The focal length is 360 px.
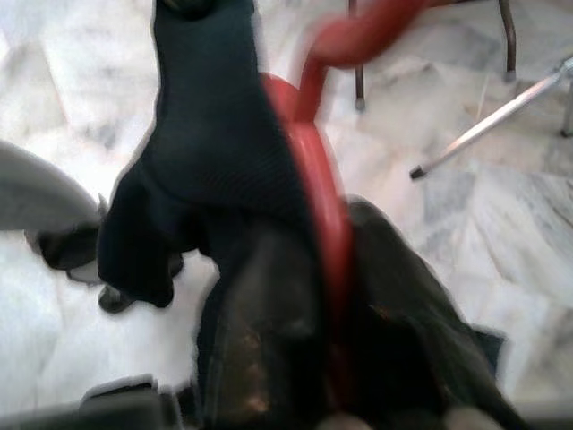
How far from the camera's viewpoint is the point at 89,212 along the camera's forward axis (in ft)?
1.473

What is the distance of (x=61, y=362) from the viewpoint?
73.6 cm

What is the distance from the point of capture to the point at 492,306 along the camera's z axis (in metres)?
0.811

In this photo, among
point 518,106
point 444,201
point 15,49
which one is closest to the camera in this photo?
point 518,106

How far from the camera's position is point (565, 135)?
0.978 meters

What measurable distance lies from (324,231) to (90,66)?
1.217m

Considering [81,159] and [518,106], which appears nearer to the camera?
[518,106]

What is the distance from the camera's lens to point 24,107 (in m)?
0.987

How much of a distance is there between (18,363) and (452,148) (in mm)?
1053

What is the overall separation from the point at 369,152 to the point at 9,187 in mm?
788

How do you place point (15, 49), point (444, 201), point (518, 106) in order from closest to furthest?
1. point (518, 106)
2. point (444, 201)
3. point (15, 49)

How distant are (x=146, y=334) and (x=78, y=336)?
143 millimetres

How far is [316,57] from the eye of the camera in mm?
65

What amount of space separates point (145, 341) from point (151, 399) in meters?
0.750

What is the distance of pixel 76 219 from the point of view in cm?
42.4

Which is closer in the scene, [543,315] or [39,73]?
[543,315]

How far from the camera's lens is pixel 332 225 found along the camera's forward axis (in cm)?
6.6

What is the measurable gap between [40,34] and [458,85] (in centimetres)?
125.8

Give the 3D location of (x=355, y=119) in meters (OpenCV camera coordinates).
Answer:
(0.185, -0.245, 0.982)

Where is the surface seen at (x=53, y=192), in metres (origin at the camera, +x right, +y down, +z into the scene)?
(-0.247, -0.018, 0.376)

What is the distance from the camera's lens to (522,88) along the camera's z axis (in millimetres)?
1035

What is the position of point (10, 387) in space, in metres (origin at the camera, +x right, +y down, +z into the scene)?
(-0.556, 0.357, 0.720)

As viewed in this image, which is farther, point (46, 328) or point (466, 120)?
point (466, 120)
